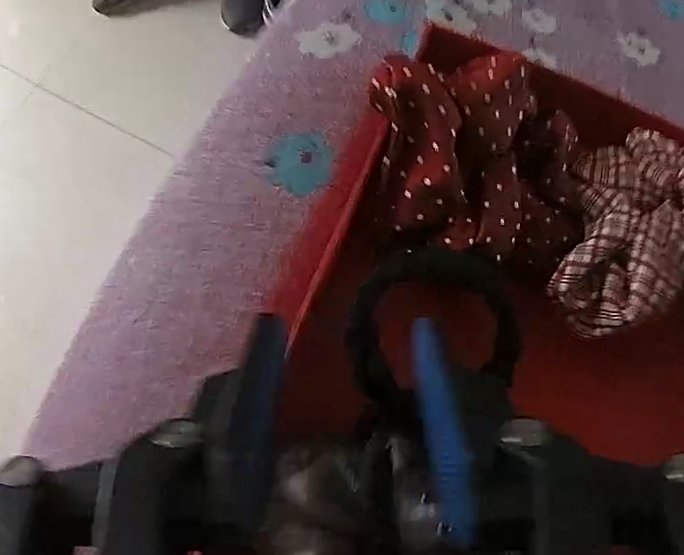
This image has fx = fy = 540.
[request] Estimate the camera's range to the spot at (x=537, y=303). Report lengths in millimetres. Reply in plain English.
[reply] The spot at (x=537, y=303) sits 192 mm from the camera.
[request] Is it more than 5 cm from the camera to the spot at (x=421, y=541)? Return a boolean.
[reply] True
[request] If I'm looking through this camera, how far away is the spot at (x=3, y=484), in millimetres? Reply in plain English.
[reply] The depth of the spot at (x=3, y=484) is 68 mm.
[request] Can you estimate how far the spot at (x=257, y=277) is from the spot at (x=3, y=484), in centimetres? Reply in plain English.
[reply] Taking depth into account, the spot at (x=3, y=484) and the spot at (x=257, y=277) are 12.7 cm apart.
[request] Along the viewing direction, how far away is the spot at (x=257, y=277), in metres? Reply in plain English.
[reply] The spot at (x=257, y=277) has a depth from the camera of 0.188 m.
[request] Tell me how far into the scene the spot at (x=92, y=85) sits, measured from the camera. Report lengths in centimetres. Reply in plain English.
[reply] The spot at (x=92, y=85) lies at roughly 111.4 cm from the camera.
